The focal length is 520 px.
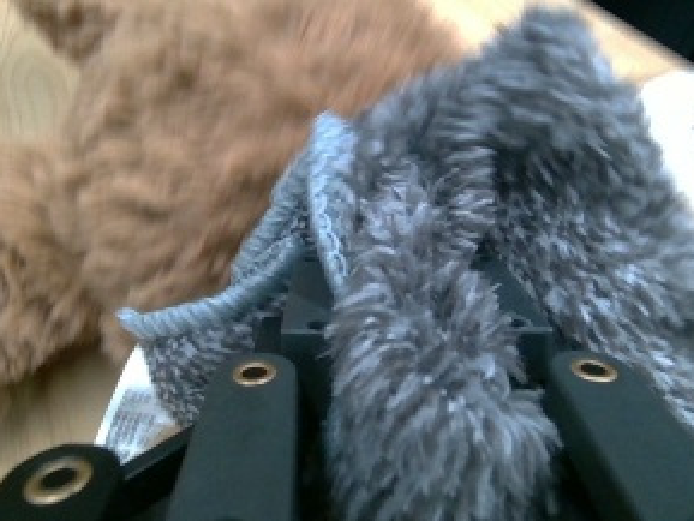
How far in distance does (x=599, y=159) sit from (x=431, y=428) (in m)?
0.058

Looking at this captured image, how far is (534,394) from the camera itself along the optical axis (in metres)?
0.071

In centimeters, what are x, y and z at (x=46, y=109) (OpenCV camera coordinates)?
(-15.5, -7.8, 26.7)

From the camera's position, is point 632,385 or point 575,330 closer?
point 632,385

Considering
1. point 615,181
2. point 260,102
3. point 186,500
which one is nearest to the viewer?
point 186,500

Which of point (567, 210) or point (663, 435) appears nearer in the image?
point (663, 435)

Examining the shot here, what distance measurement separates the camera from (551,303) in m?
0.095

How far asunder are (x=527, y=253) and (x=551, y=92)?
1.12 inches

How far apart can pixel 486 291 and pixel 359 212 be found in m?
0.025

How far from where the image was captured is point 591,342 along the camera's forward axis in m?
0.093

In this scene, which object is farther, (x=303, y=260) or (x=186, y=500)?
(x=303, y=260)

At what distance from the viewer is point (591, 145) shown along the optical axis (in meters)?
0.090

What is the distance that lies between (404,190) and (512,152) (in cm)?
2.1

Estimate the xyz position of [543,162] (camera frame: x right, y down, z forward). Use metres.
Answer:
(0.035, -0.018, 0.092)

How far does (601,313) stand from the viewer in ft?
0.305

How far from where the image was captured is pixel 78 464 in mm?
62

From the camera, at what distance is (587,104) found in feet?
0.293

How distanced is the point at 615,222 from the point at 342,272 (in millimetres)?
51

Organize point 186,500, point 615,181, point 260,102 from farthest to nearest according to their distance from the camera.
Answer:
1. point 260,102
2. point 615,181
3. point 186,500

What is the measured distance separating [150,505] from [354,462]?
1.05 inches

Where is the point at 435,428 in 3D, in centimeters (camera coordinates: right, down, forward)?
(1.1, 2.0, 6.3)

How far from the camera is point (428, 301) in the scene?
0.079 m

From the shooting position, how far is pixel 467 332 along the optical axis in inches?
2.95
